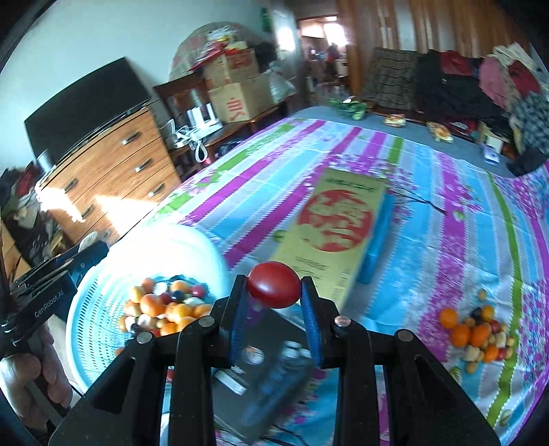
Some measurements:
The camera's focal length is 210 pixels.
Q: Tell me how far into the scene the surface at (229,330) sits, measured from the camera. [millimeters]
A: 75mm
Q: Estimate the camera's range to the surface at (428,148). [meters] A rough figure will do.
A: 0.65m
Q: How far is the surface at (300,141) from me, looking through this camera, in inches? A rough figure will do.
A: 31in
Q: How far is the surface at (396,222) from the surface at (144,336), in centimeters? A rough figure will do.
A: 50cm
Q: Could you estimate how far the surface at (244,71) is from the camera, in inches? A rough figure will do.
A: 52in
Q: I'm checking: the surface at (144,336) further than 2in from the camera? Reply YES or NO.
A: YES
